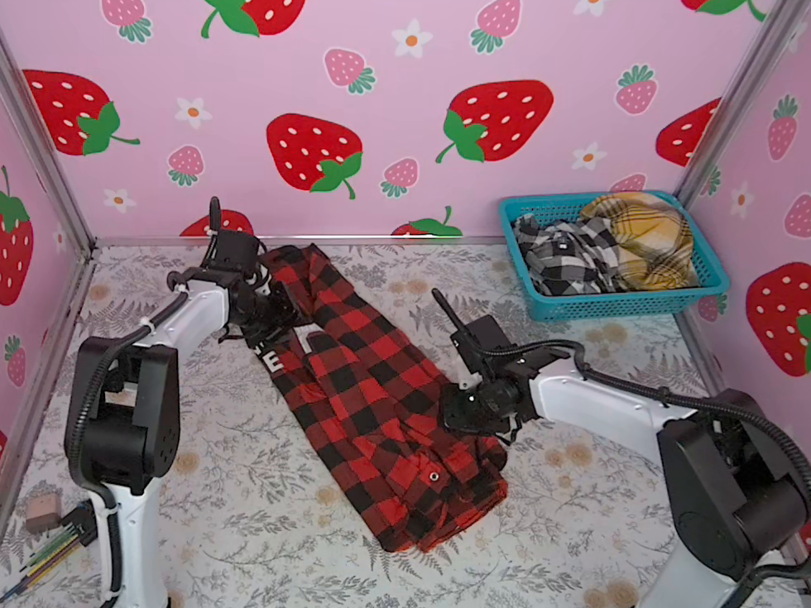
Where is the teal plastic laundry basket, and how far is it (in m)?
(580, 254), 1.086 m
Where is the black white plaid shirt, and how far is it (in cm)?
(563, 257), 107.1 cm
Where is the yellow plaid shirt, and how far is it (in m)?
(654, 241), 1.088 m
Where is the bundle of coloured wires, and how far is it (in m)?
(46, 562), 0.829 m
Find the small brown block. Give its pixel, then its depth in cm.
(42, 510), 86.4 cm
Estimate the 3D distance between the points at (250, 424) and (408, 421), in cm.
25.5
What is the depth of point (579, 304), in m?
1.048
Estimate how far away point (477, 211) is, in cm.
122.8
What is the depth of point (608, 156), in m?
1.125
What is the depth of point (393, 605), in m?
0.808
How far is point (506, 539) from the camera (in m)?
0.861
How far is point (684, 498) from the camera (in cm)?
49.5
